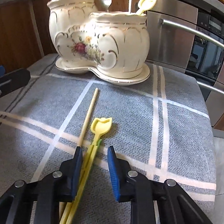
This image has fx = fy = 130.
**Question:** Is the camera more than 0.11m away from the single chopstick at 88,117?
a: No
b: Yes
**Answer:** b: Yes

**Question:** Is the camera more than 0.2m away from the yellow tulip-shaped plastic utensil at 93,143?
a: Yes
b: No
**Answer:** b: No

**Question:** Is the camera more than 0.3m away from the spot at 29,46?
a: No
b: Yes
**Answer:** b: Yes

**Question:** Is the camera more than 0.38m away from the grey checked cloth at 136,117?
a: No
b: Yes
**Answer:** a: No

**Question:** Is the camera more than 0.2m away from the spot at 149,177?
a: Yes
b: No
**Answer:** b: No

